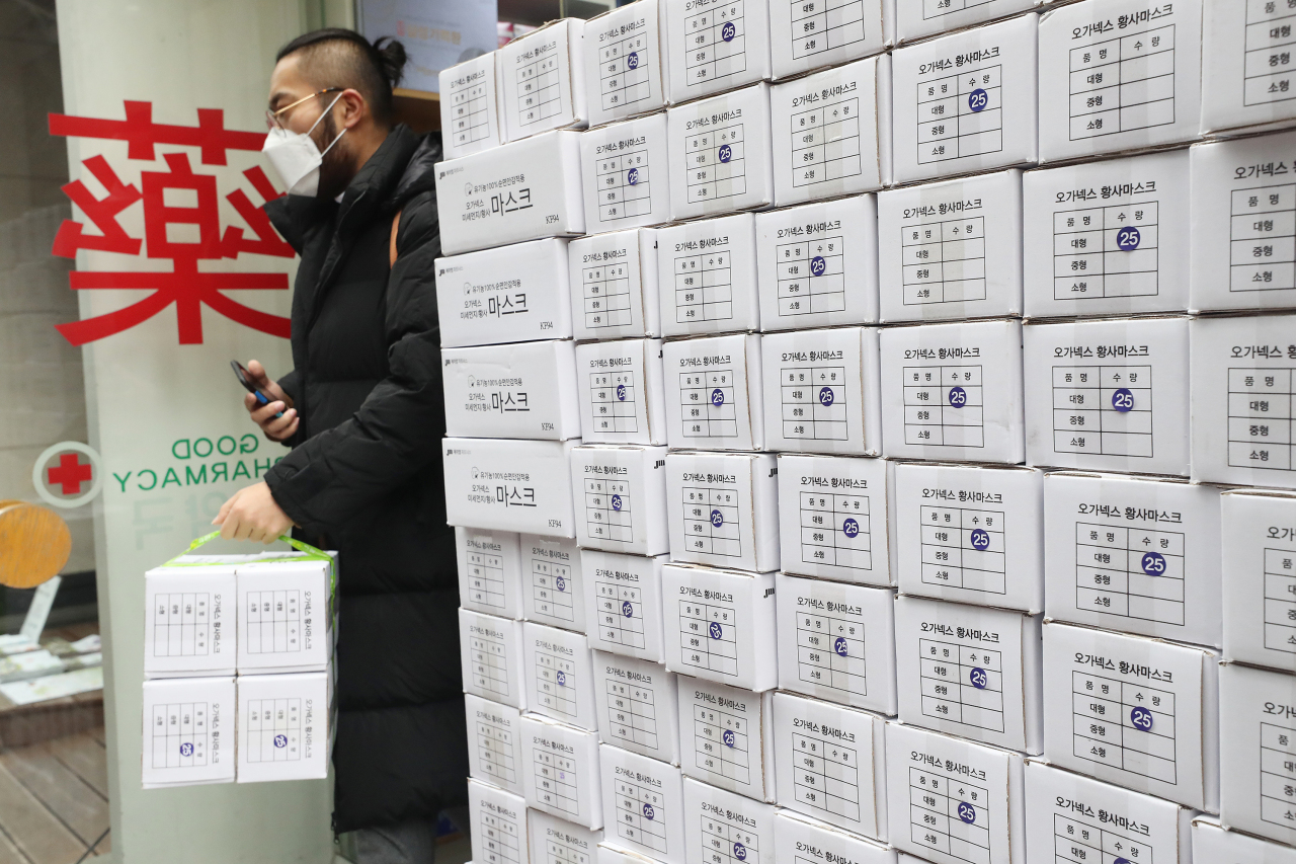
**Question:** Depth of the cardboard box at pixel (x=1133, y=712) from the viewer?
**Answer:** About 41.1 in.

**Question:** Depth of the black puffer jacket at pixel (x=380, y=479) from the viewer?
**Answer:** About 61.3 in.

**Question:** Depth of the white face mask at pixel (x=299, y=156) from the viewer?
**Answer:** About 69.0 in.

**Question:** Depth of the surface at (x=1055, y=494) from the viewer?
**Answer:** About 42.3 in.

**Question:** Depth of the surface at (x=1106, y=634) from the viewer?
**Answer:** About 41.5 in.

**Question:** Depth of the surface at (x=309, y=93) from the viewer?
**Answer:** About 69.1 in.

